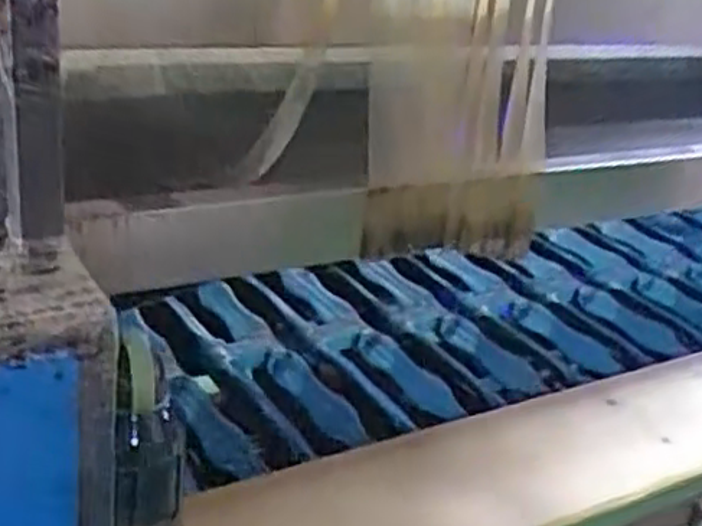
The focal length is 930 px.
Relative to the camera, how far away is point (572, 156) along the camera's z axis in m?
1.254

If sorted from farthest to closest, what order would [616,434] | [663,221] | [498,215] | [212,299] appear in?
[663,221] → [212,299] → [616,434] → [498,215]

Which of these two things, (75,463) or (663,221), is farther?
(663,221)

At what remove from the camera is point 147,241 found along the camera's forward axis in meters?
0.955

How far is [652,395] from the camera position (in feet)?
4.704

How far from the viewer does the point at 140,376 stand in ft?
2.836

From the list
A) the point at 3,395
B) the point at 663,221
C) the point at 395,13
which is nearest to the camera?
the point at 3,395

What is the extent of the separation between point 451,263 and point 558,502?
0.879 m

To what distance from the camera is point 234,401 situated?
4.836ft

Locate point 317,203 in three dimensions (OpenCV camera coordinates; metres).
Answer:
(-0.036, -0.064, 1.011)

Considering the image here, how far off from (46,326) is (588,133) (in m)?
0.903

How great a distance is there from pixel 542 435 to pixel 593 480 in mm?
90

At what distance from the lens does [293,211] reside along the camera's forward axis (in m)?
0.991

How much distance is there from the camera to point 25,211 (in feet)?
3.043

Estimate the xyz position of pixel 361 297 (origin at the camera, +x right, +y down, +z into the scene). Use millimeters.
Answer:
(20, 68, 1814)

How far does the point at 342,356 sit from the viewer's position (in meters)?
1.664

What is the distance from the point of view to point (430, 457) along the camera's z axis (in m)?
1.193

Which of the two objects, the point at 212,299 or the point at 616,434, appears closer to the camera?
the point at 616,434

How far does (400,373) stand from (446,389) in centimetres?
8.8

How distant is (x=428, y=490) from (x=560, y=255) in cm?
101.0

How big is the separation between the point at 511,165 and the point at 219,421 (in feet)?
1.959

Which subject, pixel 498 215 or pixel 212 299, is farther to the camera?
pixel 212 299

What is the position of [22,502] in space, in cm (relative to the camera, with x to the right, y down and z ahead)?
(-27.0, 19.6, 75.5)
